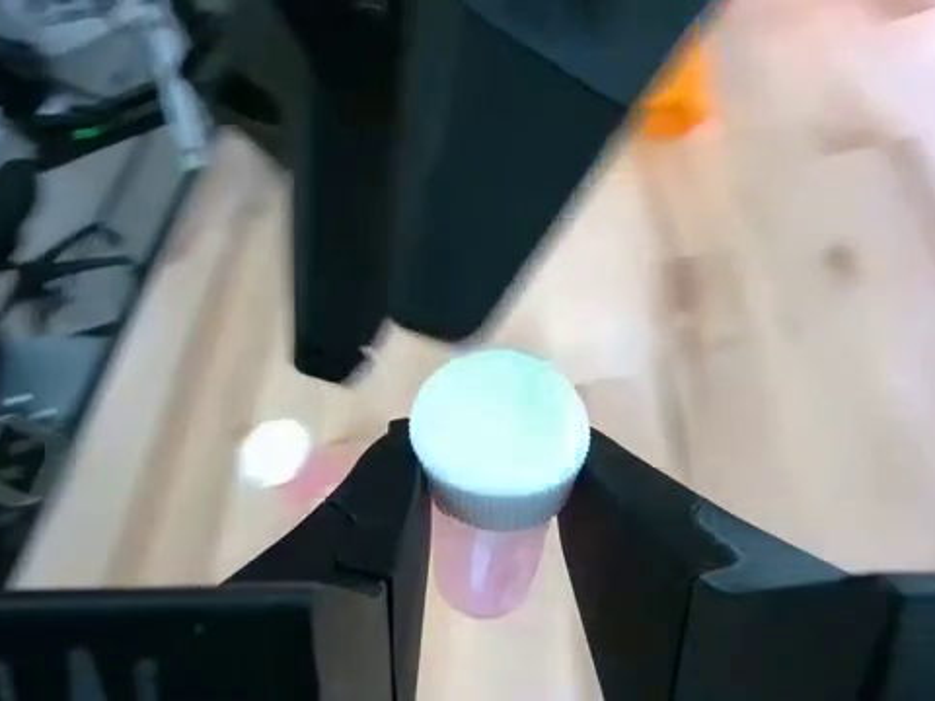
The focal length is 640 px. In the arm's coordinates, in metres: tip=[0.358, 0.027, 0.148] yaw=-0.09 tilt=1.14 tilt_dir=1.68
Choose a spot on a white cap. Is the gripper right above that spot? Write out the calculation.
White cap: pixel (497, 439)
Going straight down, the gripper lands at: (507, 451)
Offset right in the image ≈ 0.004 m
Offset up in the image ≈ -0.011 m
Image right, in the arm's axes = (cos(yaw), sin(yaw)) = (cos(-0.09), sin(-0.09)) = (0.996, -0.090)
Image up, in the arm's axes = (-sin(yaw), cos(yaw)) = (0.090, 0.996)
Move = offset right · image right + offset up · image up = 0.004 · (0.996, -0.090) + (-0.011) · (0.090, 0.996) = (0.003, -0.011) m
Goal = tip + move = (0.358, 0.027) + (0.003, -0.011) = (0.361, 0.016) m
Distance to move = √(0.003² + (-0.011)²) = 0.011 m
Lined up (within 0.02 m)? 0.011 < 0.02, so yes
